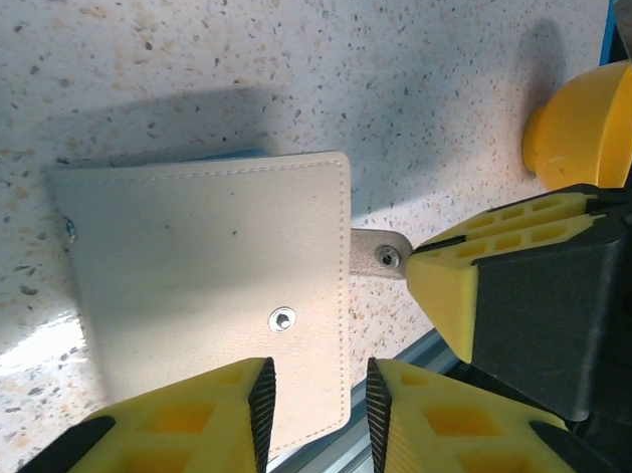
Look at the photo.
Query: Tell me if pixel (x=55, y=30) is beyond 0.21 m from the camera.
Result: No
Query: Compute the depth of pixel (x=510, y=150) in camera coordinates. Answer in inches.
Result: 11.6 in, roughly.
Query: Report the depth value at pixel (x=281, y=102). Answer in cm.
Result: Maybe 14.7 cm.
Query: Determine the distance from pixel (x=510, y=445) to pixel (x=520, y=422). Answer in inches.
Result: It comes to 0.3 in.
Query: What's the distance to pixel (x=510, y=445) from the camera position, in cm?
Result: About 5.6 cm from the camera.
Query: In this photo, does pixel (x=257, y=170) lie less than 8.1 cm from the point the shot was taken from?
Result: No
